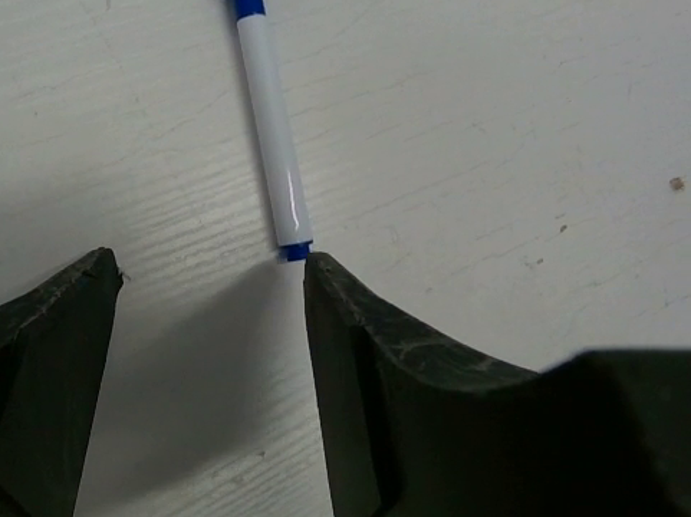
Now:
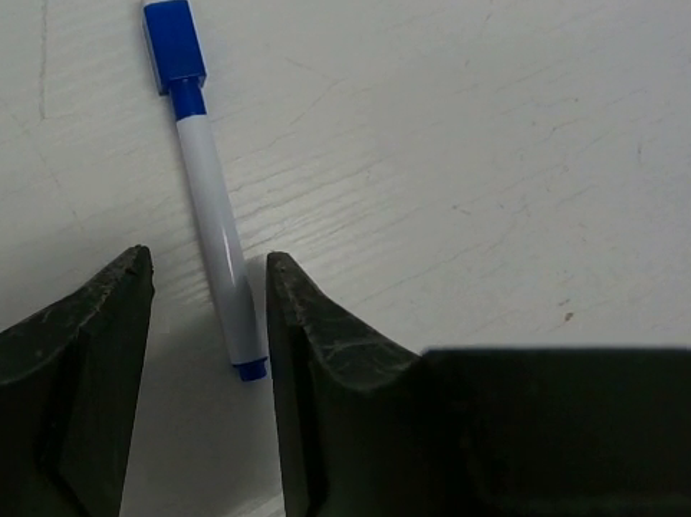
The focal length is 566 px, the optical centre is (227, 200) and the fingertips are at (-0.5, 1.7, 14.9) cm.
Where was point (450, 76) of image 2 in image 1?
[476, 7]
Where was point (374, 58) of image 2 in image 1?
out of view
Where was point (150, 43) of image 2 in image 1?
out of view
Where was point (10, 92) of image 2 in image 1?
out of view
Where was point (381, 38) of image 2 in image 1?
out of view
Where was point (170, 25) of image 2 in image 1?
out of view
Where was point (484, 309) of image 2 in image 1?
[495, 216]
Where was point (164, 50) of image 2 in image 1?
out of view
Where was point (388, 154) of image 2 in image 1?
[419, 72]
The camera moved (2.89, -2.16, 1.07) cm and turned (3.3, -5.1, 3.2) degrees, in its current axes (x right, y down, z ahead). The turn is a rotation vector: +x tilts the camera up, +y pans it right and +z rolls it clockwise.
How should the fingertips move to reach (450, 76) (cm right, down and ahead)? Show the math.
Same point in image 1: (476, 7)
Lens distortion: small
Without the rotation = (476, 7) rotated by (-3.3, 5.1, -3.2) degrees = (522, 20)
Shift in x = 522 - 450 = 72 px
Pixels from centre = 522 - 227 = 295 px
Depth = (focal length * move right - pixels from centre * move ahead) / shift = (566 * 2.89 - 295 * 1.07) / 72 = (1635.74 - 315.65) / 72 = 1320.09 / 72 = 18.3 cm
Right of the camera = (x - centre x) * depth / focal length = (450 - 227) * 18.3 / 566 = 7.2 cm
Down from the camera = (y - centre y) * depth / focal length = (76 - 200) * 18.3 / 566 = -4.0 cm
Offset = (right, down, depth) - fingertips = (7.2, -4.0, 18.3) - (-0.5, 1.7, 14.9) = (7.7, -5.7, 3.4) cm
If I closed now, would that point be between the fingertips? no
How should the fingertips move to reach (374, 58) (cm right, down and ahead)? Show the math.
Same point in image 1: out of view, so can't triangulate
Depth ~ 17.4 cm
Right of the camera = (x - centre x) * depth / focal length = (374 - 227) * 17.4 / 566 = 4.5 cm
Down from the camera = (y - centre y) * depth / focal length = (58 - 200) * 17.4 / 566 = -4.4 cm
Offset = (right, down, depth) - fingertips = (4.5, -4.4, 17.4) - (-0.5, 1.7, 14.9) = (5.0, -6.1, 2.5) cm
If I closed now, would that point be between the fingertips? no
